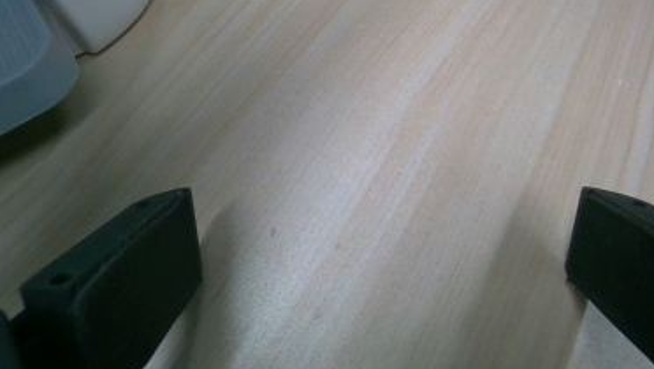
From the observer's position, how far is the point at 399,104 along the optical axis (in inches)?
4.70

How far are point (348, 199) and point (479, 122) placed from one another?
4.8cm

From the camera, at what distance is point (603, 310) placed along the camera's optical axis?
0.238 ft

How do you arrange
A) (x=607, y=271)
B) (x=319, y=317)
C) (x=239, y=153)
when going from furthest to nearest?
1. (x=239, y=153)
2. (x=319, y=317)
3. (x=607, y=271)

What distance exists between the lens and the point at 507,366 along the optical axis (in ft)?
0.283

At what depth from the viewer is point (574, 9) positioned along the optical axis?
5.35 inches

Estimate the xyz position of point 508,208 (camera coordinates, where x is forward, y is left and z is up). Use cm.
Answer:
(10.3, -5.0, -0.7)

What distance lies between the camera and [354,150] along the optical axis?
0.113m

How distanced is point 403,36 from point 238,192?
7.9 centimetres

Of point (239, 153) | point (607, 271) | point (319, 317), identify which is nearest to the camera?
point (607, 271)

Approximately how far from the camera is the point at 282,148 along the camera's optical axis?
0.114 m

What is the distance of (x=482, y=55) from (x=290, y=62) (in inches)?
2.58

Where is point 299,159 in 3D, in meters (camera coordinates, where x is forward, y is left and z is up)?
(0.112, 0.008, 0.008)

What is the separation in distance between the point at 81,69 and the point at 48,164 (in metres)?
0.036

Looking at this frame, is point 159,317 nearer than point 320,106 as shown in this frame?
Yes

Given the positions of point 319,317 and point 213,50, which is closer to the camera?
point 319,317

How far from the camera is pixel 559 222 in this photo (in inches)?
3.94

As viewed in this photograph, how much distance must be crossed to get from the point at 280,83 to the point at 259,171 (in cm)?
3.3

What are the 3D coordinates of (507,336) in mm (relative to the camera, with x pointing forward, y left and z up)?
(89, -43, -36)

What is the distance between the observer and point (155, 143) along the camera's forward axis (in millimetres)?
117

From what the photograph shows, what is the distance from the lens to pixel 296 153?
113mm

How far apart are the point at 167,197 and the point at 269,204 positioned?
0.033 metres
